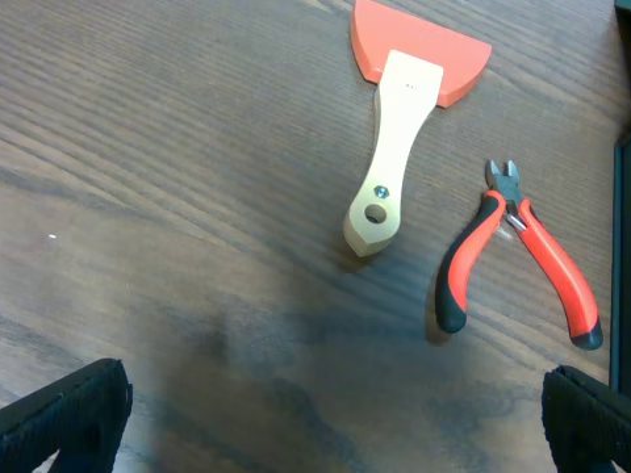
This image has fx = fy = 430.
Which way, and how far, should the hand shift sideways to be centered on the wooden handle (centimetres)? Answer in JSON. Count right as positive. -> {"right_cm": 2.9}
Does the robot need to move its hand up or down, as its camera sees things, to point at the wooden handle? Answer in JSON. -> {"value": "up"}
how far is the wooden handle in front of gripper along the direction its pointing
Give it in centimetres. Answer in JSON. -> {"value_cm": 15.2}
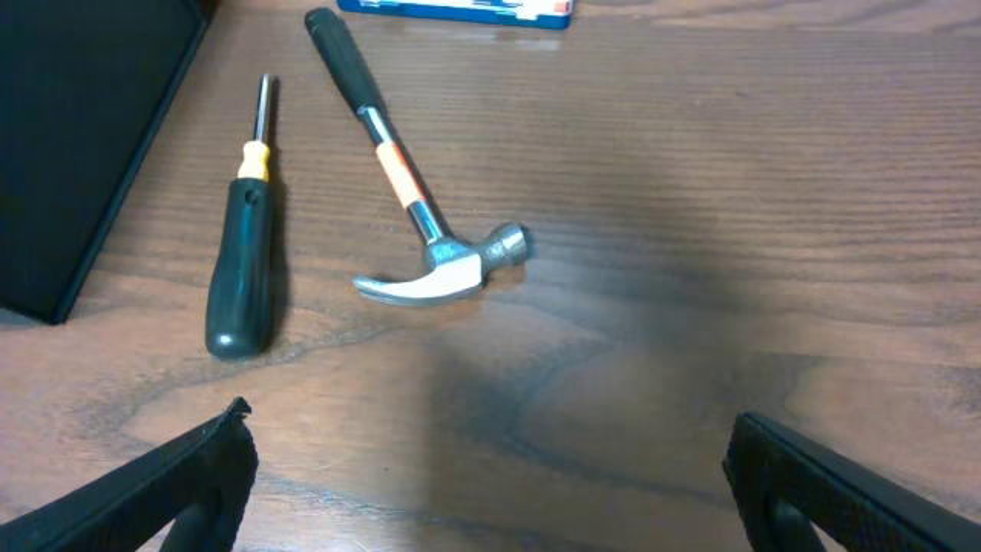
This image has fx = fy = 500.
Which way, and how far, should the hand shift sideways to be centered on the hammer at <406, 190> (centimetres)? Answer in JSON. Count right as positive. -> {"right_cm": -3.4}
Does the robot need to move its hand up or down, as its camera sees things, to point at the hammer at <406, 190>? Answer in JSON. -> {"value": "up"}
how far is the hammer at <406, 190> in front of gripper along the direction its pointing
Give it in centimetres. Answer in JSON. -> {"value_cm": 13.3}
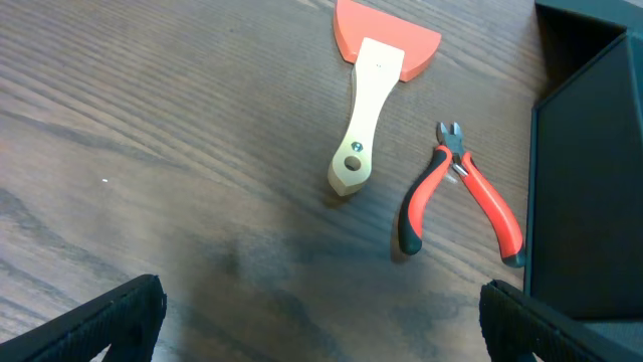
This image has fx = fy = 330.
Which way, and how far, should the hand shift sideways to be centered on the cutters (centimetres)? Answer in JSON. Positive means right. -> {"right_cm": 10.7}
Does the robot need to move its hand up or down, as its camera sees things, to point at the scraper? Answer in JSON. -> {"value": "up"}
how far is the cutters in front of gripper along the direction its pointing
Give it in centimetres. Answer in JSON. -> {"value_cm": 12.3}
